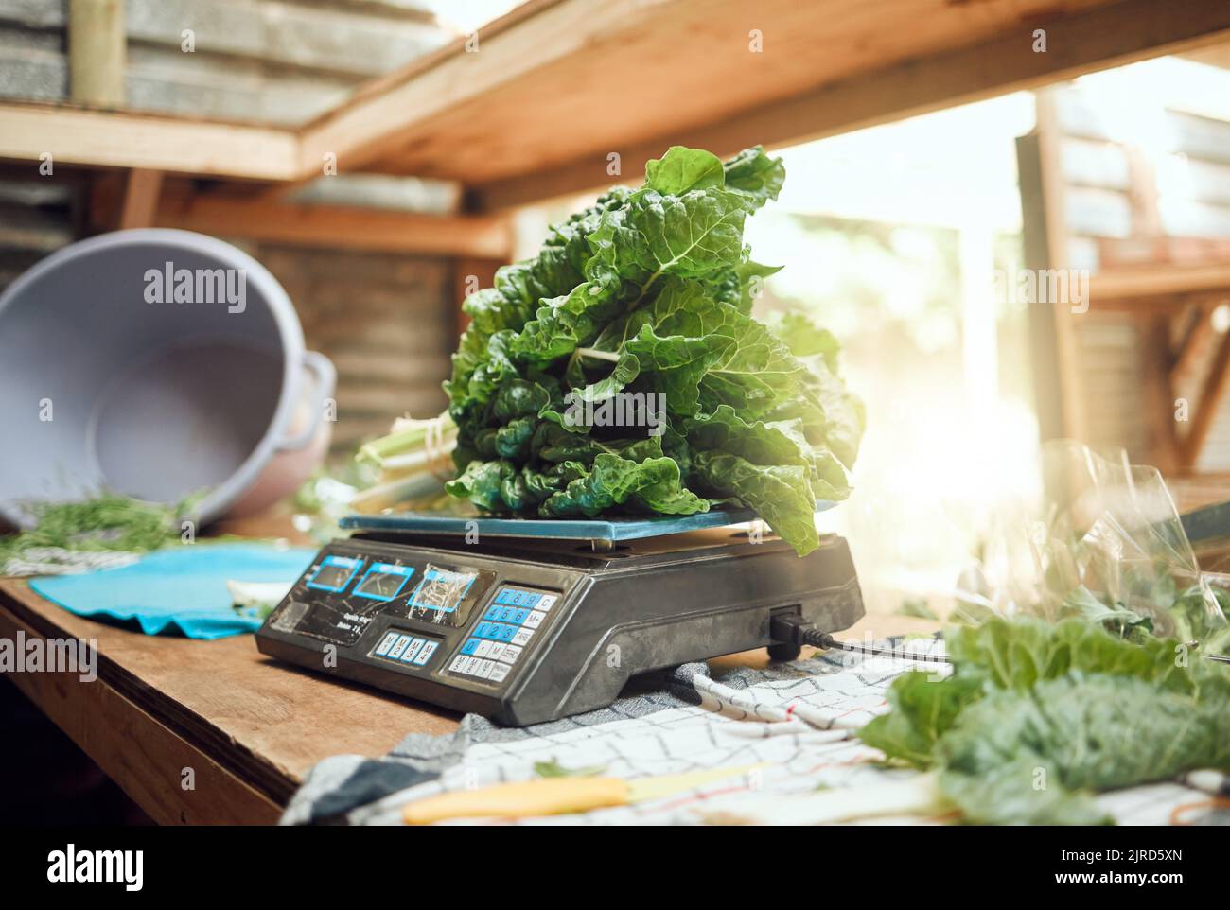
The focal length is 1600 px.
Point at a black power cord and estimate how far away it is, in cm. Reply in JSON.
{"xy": [825, 639], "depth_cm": 98.7}
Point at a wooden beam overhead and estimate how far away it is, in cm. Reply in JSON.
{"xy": [341, 225], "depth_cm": 215.0}
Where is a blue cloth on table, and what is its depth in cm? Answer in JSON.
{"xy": [177, 586], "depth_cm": 134.3}
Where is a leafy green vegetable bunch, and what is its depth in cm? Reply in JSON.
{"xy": [641, 345], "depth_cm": 93.2}
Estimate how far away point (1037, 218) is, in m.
1.553
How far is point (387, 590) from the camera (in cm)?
99.6
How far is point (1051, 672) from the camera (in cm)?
82.0
